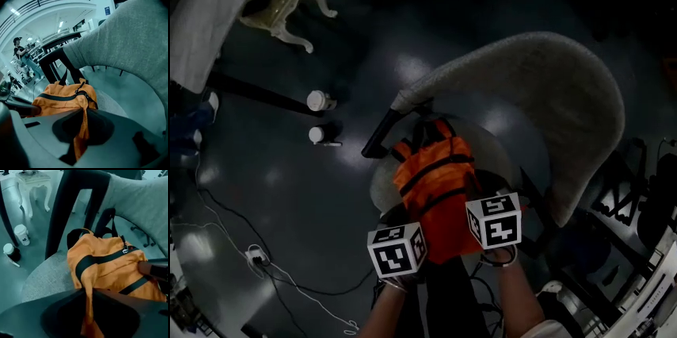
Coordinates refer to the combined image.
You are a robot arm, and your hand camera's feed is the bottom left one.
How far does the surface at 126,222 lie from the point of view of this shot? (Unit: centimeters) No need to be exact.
133
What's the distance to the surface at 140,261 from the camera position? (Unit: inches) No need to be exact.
6
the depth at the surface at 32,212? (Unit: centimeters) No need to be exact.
78
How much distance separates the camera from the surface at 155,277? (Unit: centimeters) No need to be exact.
12
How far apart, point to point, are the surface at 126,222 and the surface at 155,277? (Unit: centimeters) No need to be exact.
153
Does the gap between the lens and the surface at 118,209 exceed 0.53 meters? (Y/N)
N
